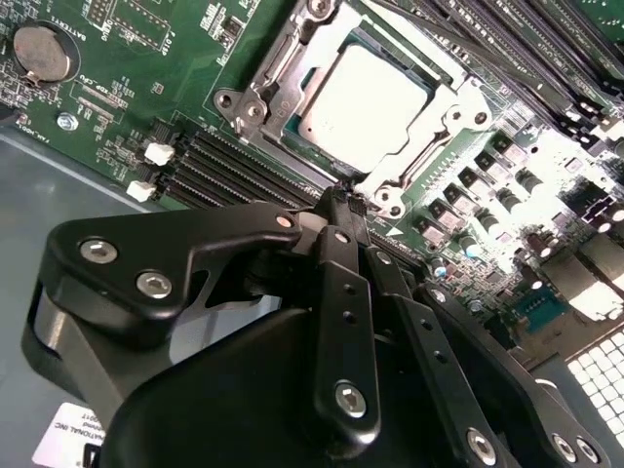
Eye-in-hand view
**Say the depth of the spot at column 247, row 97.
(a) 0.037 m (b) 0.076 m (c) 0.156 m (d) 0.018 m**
c

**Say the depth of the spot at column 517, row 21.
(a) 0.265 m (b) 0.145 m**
b

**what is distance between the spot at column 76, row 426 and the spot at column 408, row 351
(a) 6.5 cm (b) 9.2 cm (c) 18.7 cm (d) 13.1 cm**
b

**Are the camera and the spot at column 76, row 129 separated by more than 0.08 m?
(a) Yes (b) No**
a

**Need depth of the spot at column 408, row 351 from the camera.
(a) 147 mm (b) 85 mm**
b

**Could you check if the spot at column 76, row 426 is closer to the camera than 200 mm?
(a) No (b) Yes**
b

